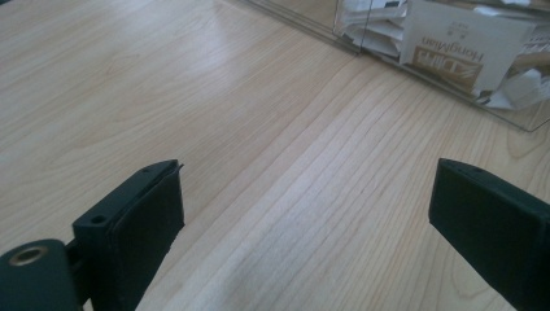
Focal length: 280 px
> Looking at this photo, what's the depth of point (248, 13)?
About 273 millimeters.
> What's the distance to point (497, 65) from the camera position?
I'd estimate 172 millimeters.
> Can you tell how far point (335, 236) is from the camera?
It's 156 millimeters away.
